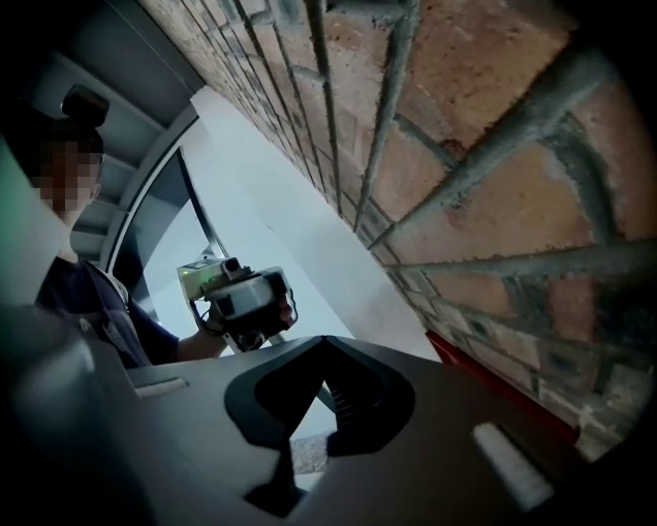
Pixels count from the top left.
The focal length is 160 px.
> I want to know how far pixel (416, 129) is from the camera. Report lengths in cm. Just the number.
6.5
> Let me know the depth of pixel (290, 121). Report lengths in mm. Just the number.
199
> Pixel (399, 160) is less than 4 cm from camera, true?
no
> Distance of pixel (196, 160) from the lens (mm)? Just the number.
756
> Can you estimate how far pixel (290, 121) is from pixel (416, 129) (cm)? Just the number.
23.5
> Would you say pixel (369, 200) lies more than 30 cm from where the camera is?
no
